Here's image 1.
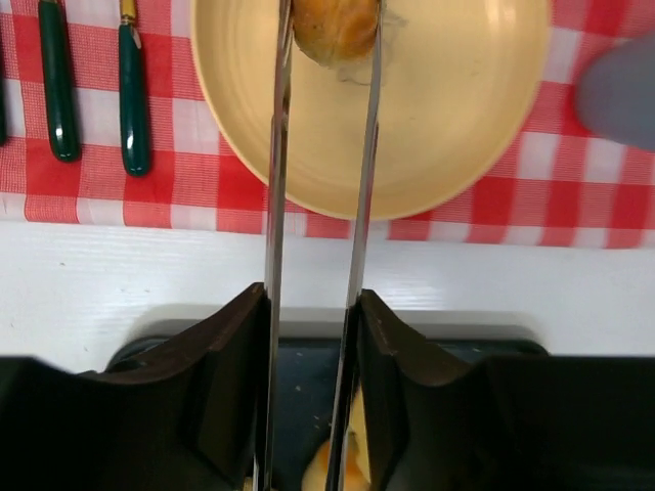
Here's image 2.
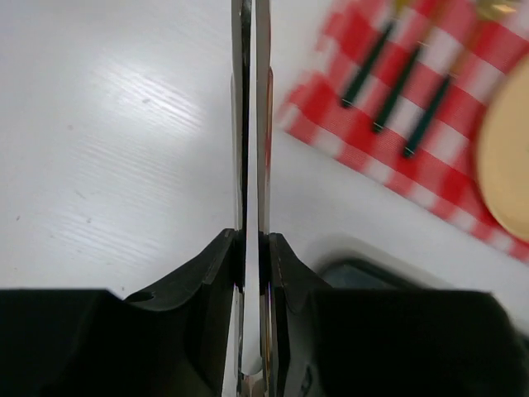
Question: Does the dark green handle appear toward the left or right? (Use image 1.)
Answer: Left

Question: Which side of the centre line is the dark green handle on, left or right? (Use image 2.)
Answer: Right

